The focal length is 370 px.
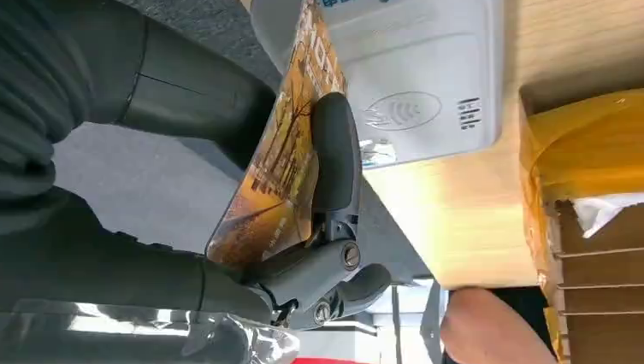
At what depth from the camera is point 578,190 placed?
0.165 meters

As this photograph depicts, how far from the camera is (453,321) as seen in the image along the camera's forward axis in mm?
590

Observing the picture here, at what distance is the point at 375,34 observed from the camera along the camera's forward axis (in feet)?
0.465

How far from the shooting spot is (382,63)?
0.494ft

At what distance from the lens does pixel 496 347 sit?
1.809 feet

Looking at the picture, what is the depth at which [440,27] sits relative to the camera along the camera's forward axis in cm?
13.8

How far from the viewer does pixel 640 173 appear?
6.08 inches

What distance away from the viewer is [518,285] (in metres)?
0.587
